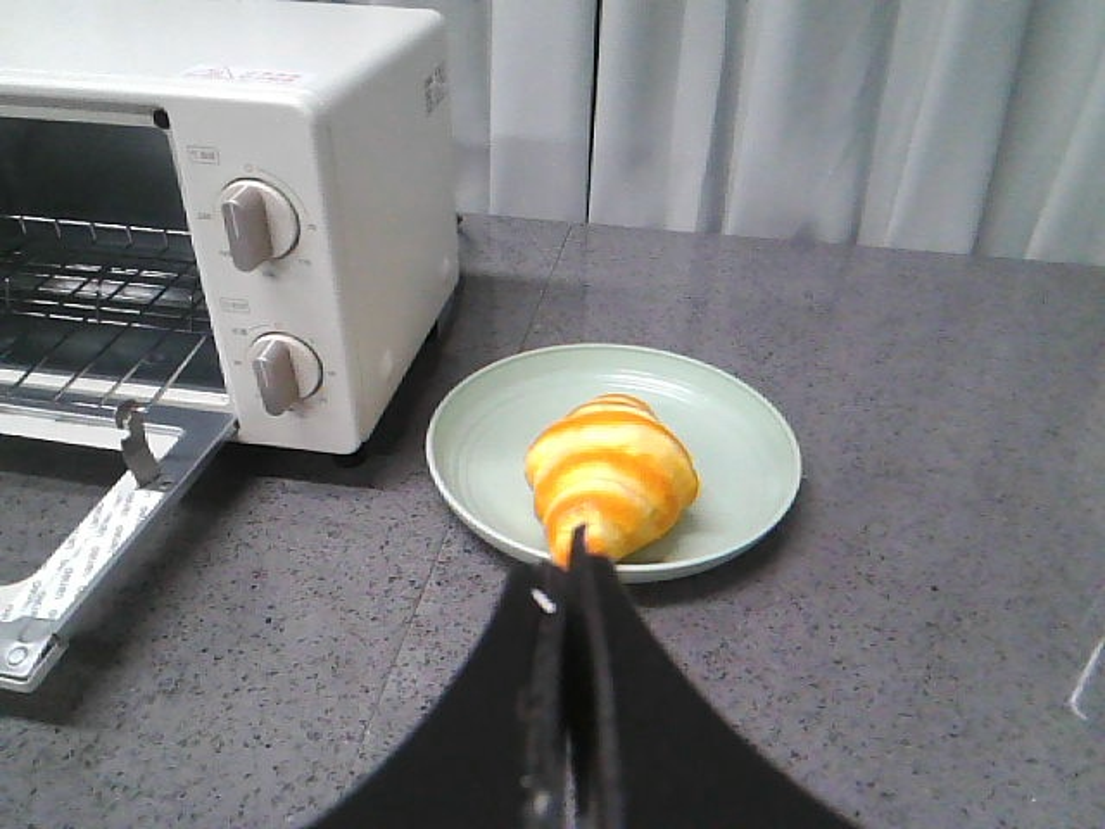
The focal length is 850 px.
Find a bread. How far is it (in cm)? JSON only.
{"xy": [608, 470], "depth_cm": 37.7}
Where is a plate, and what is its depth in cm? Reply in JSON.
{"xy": [486, 423], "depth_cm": 48.6}
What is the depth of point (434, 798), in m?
0.065
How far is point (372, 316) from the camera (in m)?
0.425
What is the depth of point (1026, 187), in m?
0.699
